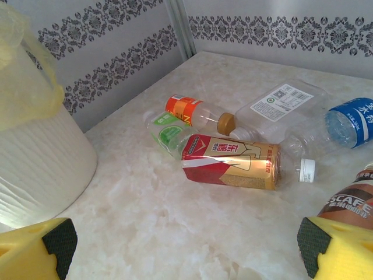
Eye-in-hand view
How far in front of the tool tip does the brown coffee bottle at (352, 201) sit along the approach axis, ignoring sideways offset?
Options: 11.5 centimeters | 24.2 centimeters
11.5 centimeters
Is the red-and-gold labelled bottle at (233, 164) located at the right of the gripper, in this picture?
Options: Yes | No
Yes
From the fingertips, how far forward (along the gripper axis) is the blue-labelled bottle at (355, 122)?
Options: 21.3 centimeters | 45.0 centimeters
21.3 centimeters
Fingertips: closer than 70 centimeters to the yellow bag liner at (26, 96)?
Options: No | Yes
Yes
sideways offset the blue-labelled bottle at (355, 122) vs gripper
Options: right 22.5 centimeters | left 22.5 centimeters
right 22.5 centimeters
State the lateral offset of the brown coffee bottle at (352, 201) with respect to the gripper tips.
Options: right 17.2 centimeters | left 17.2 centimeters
right 17.2 centimeters
